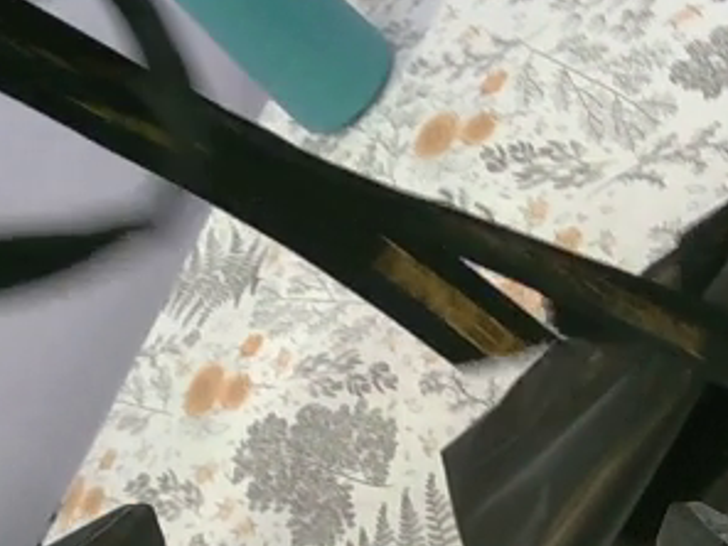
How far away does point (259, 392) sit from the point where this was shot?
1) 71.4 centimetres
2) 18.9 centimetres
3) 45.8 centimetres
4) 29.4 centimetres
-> 1) 71.4 centimetres
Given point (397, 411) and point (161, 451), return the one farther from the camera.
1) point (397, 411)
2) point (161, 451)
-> 2) point (161, 451)
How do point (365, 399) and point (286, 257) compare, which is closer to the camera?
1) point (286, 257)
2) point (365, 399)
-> 2) point (365, 399)
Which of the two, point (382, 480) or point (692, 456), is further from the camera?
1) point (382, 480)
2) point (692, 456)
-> 1) point (382, 480)
